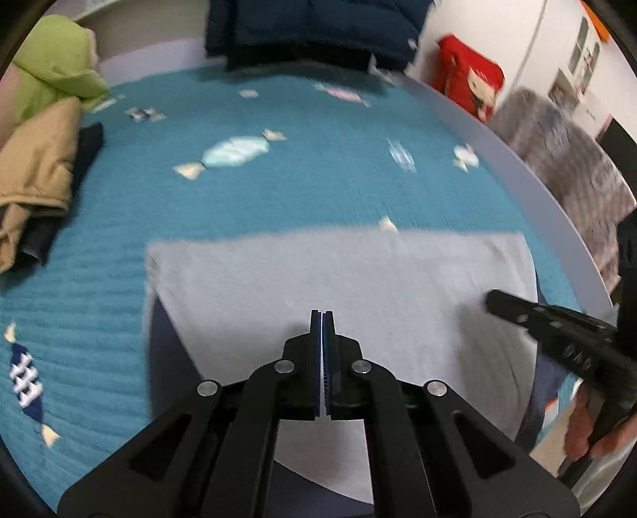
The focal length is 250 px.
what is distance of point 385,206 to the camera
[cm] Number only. 28.4
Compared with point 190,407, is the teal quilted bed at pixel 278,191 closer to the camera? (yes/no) No
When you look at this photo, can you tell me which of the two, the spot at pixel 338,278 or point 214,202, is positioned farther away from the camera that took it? point 214,202
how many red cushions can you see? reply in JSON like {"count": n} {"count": 1}
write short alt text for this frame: A black gripper points at a grey cloth spread out on a teal bedspread with fish patterns, with other clothes around the edges.
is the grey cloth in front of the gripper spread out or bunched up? It's spread out mostly flat.
